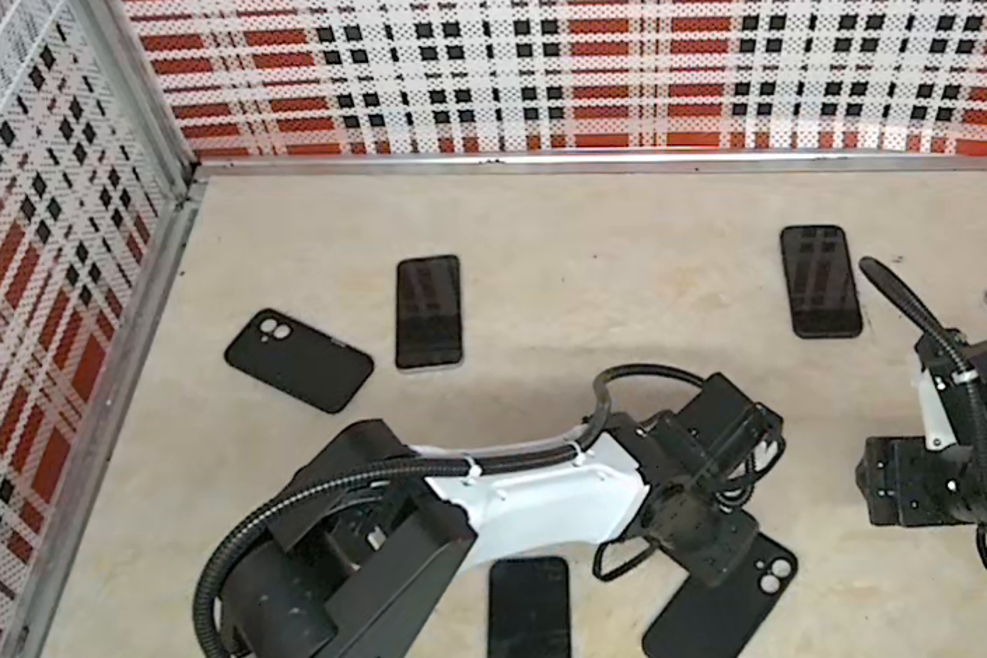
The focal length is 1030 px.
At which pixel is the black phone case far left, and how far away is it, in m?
(283, 350), 1.067 m
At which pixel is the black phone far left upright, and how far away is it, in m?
(430, 312), 1.218 m
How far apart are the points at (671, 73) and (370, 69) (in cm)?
34.9
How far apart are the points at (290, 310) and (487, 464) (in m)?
0.607
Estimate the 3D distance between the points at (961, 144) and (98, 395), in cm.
103.5
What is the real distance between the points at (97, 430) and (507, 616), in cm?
49.7
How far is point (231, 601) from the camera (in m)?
0.513
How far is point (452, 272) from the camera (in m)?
1.118
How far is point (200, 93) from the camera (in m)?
1.195
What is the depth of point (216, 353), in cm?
106.8
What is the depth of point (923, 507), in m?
0.765
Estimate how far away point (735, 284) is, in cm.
111.6
